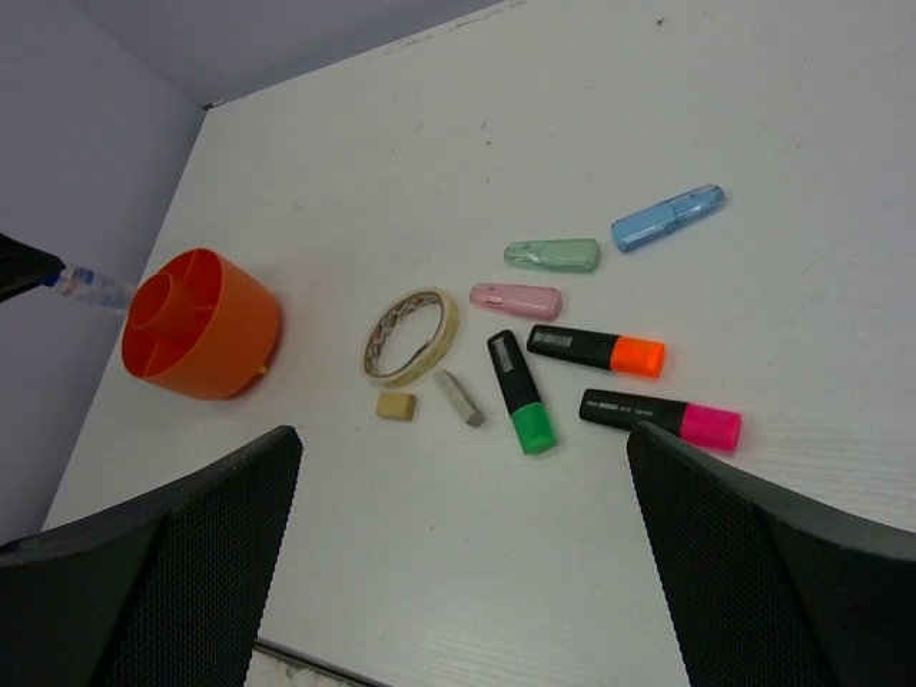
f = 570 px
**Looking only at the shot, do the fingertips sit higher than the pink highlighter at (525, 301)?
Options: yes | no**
no

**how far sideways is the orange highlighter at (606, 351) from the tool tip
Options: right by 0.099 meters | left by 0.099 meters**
right by 0.099 meters

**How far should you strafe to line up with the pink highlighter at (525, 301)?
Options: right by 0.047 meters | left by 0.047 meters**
right by 0.047 meters

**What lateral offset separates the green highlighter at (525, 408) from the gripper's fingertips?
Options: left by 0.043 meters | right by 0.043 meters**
right by 0.043 meters

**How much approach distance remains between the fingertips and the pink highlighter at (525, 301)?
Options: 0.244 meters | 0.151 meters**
0.244 meters

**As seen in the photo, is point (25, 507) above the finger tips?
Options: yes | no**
no

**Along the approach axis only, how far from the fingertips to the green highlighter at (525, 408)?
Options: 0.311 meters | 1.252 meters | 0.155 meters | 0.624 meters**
0.155 meters

